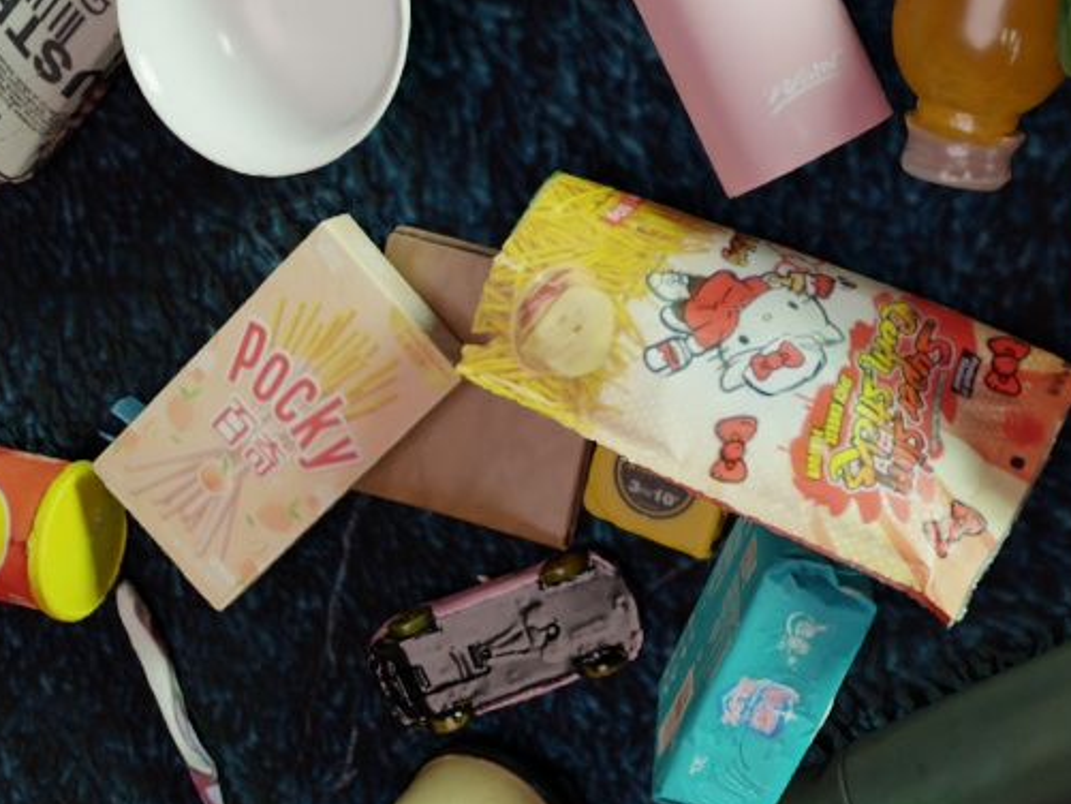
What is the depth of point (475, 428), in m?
0.795
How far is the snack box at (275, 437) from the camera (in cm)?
81.2
